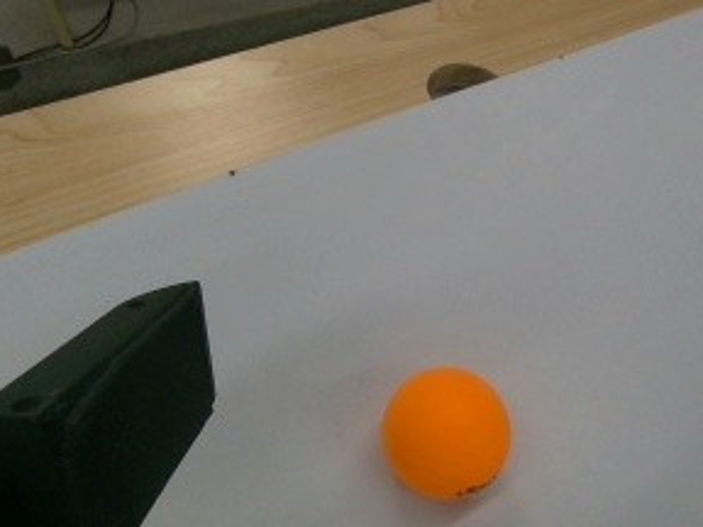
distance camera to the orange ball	0.152 m
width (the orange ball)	0.039 m
